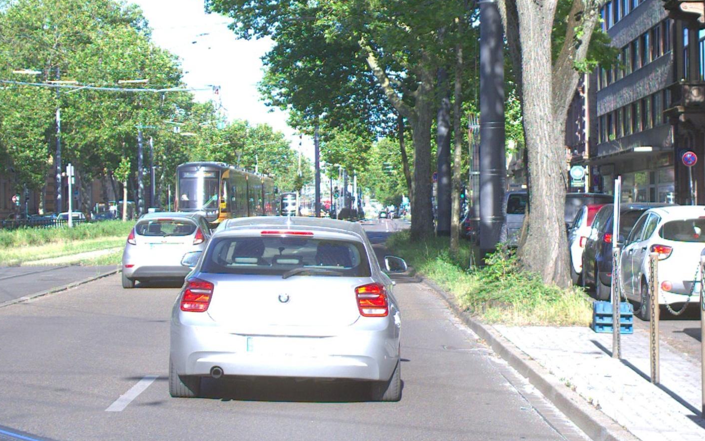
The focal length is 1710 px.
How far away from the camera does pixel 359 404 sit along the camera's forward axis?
12657 millimetres

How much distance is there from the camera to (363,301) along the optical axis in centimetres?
1208

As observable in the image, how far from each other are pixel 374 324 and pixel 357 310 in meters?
0.16

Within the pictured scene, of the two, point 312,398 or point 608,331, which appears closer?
point 312,398

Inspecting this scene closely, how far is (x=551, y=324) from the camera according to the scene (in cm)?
2018

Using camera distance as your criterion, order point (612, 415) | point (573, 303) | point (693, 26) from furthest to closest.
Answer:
point (693, 26)
point (573, 303)
point (612, 415)

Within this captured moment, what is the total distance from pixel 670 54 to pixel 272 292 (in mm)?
61765

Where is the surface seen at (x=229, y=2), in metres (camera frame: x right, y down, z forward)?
(-4.49, -7.88, 62.25)

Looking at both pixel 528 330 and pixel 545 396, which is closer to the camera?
pixel 545 396

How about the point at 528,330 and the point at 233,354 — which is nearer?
the point at 233,354

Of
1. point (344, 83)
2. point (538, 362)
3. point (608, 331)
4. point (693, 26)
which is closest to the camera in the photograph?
point (538, 362)

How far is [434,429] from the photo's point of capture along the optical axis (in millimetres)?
11306

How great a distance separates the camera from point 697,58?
214ft

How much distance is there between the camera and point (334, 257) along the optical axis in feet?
40.5

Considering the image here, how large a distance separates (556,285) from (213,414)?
11.2m

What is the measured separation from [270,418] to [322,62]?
217 ft

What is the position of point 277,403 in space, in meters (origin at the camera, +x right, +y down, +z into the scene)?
(-0.55, 1.34, 12.62)

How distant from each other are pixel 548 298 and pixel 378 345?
33.8 ft

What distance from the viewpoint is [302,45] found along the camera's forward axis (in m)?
75.5

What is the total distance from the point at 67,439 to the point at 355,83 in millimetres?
67701

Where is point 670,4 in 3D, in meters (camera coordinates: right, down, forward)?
(13.11, -8.82, 70.39)

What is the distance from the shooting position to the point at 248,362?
39.3 feet

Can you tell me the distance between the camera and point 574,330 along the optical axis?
19321mm
